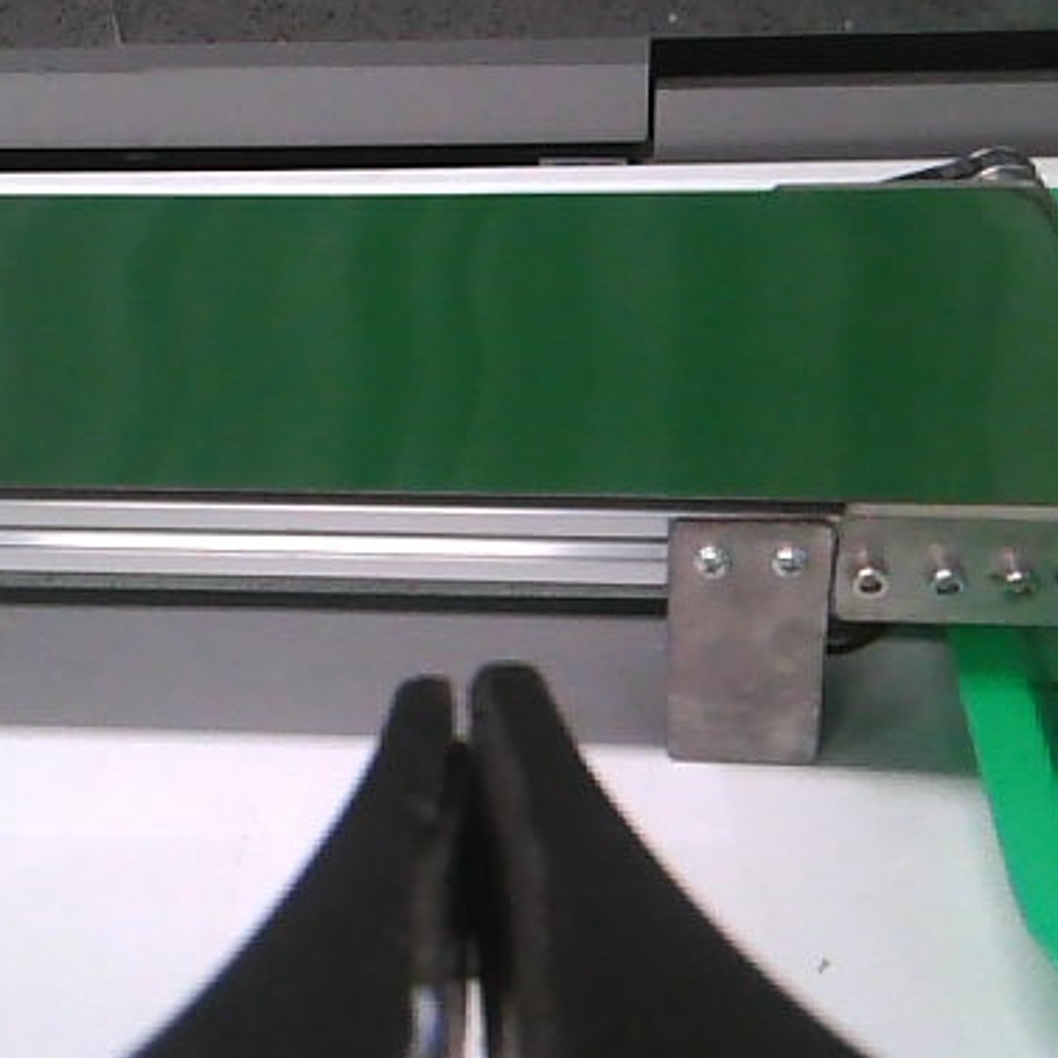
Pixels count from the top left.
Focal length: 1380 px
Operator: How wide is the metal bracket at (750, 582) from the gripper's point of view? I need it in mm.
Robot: 33
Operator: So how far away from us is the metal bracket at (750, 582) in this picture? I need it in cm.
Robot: 29.3
